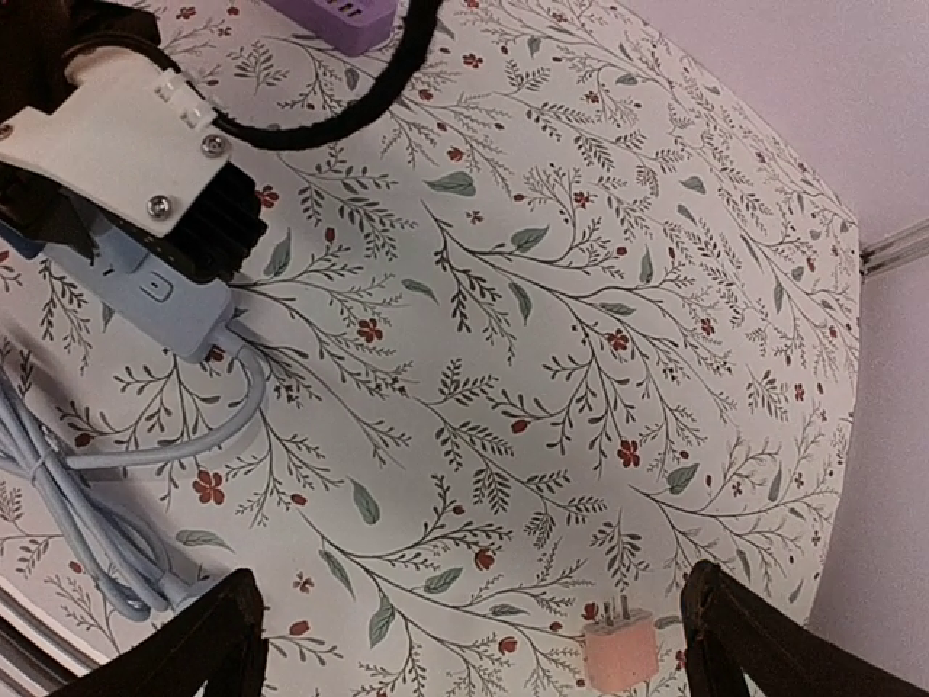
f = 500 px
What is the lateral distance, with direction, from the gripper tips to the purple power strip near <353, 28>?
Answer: Around 78 millimeters to the left.
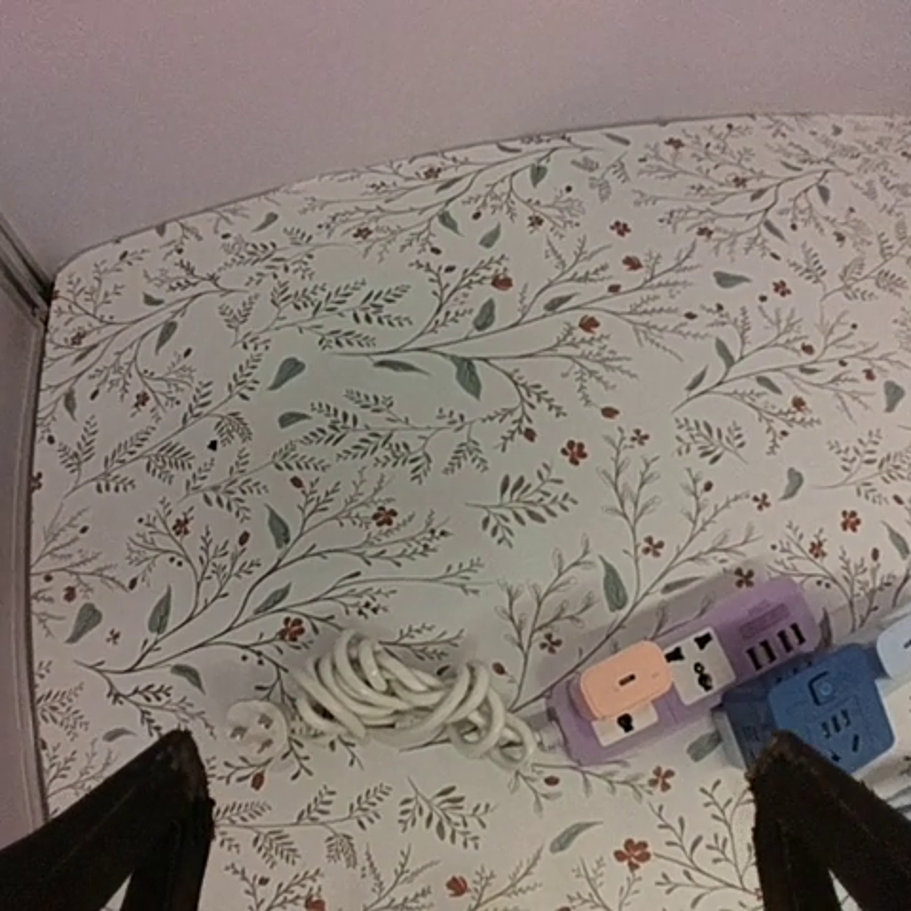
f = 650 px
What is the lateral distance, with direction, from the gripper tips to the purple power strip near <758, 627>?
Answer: Around 156 millimeters to the right.
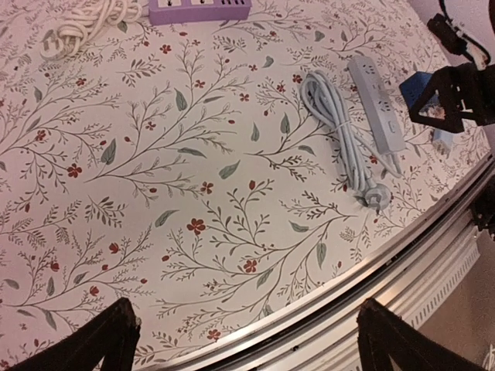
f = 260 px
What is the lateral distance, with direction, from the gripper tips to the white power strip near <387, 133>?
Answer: Around 214 millimeters to the right.
